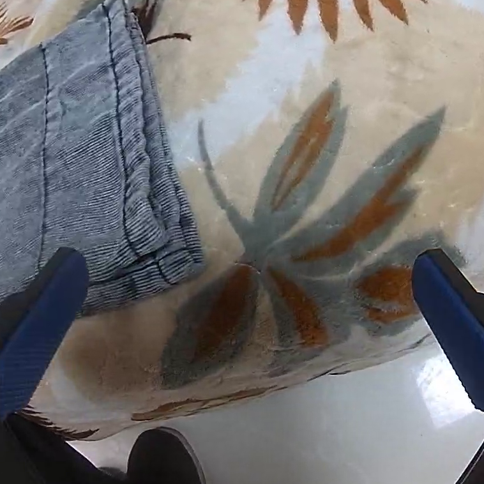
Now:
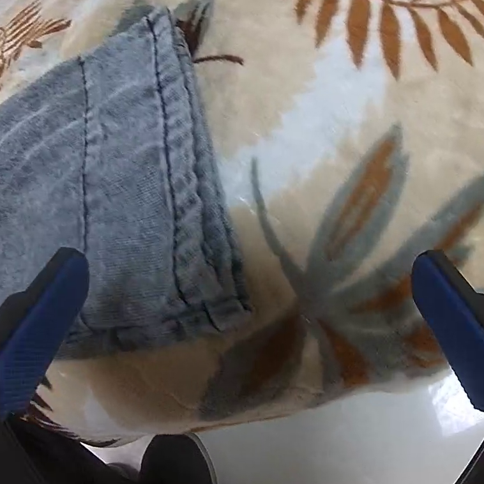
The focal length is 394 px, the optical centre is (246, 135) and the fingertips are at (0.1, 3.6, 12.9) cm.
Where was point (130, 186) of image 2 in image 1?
[85, 154]
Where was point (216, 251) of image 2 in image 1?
[165, 206]
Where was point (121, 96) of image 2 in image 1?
[78, 75]
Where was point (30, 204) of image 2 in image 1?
out of view
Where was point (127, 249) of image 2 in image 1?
[82, 211]
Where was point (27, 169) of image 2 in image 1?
out of view
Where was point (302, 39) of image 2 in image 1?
[247, 13]
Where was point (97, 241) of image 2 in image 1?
[55, 207]
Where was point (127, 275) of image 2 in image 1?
[82, 235]
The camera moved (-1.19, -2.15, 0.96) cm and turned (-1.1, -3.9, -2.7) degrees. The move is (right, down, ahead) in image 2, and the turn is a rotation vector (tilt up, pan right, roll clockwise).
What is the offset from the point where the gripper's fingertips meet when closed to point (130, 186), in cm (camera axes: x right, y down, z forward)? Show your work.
Same point in image 1: (85, 154)
Lens distortion: large, but it has little effect on this depth
With the camera's turn undone = (85, 154) rotated by (1.1, 3.9, 2.7) degrees = (115, 139)
Disparity in y = 139 − 186 = -47 px
Pixels from centre = 139 − 135 = 4 px
Depth = (focal length × move down − pixels from centre × move ahead) / disparity = (394 × (-2.15) − 4 × 0.96) / (-47) = (-847.1 − 3.84) / (-47) = -850.94 / (-47) = 18.1 cm
Right of the camera ≈ -5.6 cm
Down from the camera ≈ 2.4 cm
From the fingertips = (right, down, depth) − fingertips = (-5.6, 2.4, 18.1) − (0.1, 3.6, 12.9) = (-5.7, -1.2, 5.2) cm
Would closing now pinch that exact spot? no
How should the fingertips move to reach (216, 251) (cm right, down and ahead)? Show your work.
Same point in image 1: (165, 206)
Lens distortion: small
With the camera's turn undone = (165, 206) rotated by (1.1, 3.9, 2.7) degrees = (190, 194)
Disparity in y = 194 − 251 = -57 px
Pixels from centre = 194 − 135 = 59 px
Depth = (focal length × move down − pixels from centre × move ahead) / disparity = (394 × (-2.15) − 59 × 0.96) / (-57) = (-847.1 − 56.64) / (-57) = -903.74 / (-57) = 15.9 cm
Right of the camera ≈ -1.2 cm
Down from the camera ≈ 4.9 cm
From the fingertips = (right, down, depth) − fingertips = (-1.2, 4.9, 15.9) − (0.1, 3.6, 12.9) = (-1.3, 1.3, 3.0) cm
Would closing now pinch that exact spot? no
